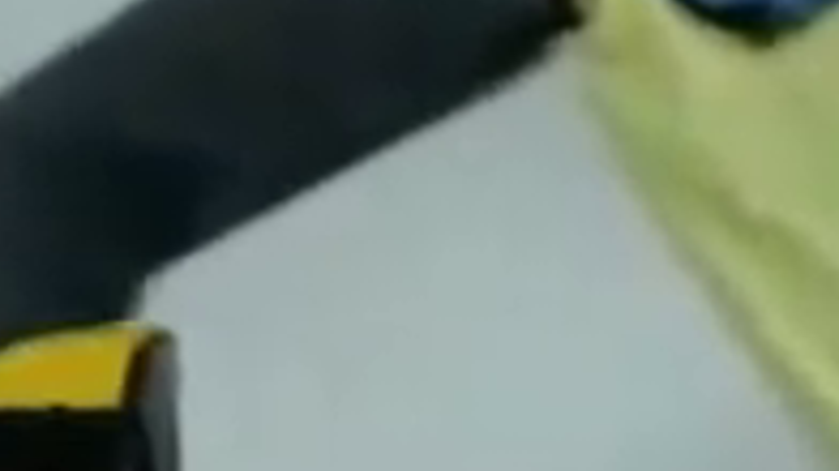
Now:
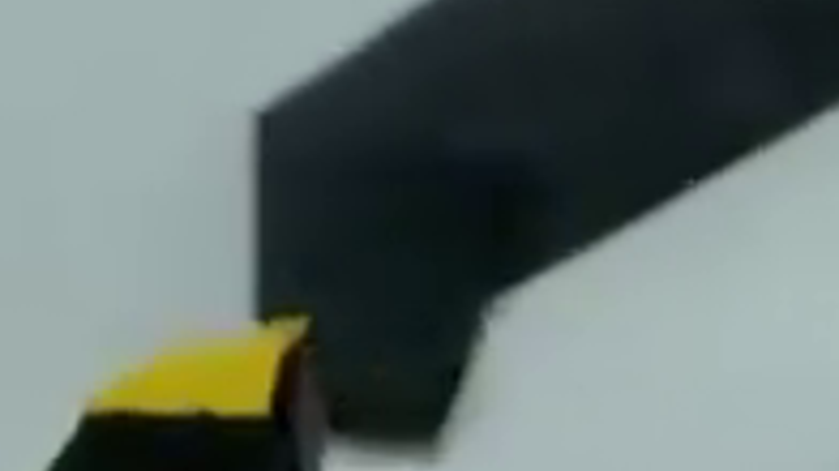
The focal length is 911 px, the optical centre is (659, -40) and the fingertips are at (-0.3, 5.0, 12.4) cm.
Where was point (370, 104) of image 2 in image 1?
[67, 105]
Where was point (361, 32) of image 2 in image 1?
[73, 31]
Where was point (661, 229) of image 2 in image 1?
[290, 224]
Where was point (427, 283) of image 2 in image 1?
[108, 277]
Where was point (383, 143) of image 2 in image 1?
[73, 141]
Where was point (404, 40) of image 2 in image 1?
[99, 49]
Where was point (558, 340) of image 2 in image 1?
[200, 322]
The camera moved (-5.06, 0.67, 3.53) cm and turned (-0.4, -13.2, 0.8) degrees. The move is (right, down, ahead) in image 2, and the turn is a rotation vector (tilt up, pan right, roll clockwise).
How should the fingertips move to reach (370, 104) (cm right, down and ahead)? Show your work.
Match in image 1: (67, 105)
Lens distortion: too large to triangulate
Depth: about 26.7 cm
Right of the camera: about -8.9 cm
Down from the camera: about 4.4 cm
From the fingertips = (right, down, depth) - fingertips = (-8.9, 4.4, 26.7) - (-0.3, 5.0, 12.4) = (-8.6, -0.6, 14.3) cm
If I closed now, would that point be between the fingertips? no
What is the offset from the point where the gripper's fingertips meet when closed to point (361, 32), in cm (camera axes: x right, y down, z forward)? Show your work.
Match in image 1: (73, 31)
Lens distortion: too large to triangulate
Depth: about 29.3 cm
Right of the camera: about -10.0 cm
Down from the camera: about 2.4 cm
From the fingertips = (right, down, depth) - fingertips = (-10.0, 2.4, 29.3) - (-0.3, 5.0, 12.4) = (-9.7, -2.6, 16.9) cm
If I closed now, would that point be between the fingertips? no
